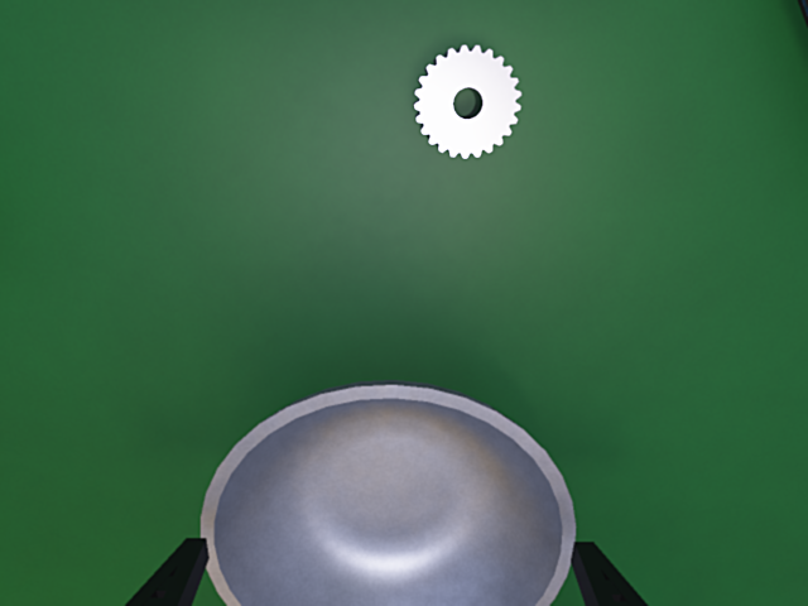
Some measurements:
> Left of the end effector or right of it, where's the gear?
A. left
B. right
B. right
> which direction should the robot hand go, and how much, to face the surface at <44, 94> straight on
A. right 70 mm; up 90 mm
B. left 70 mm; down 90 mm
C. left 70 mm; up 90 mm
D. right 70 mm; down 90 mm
C. left 70 mm; up 90 mm
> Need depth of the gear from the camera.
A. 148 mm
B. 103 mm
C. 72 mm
B. 103 mm
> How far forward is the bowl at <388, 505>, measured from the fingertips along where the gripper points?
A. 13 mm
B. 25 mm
B. 25 mm
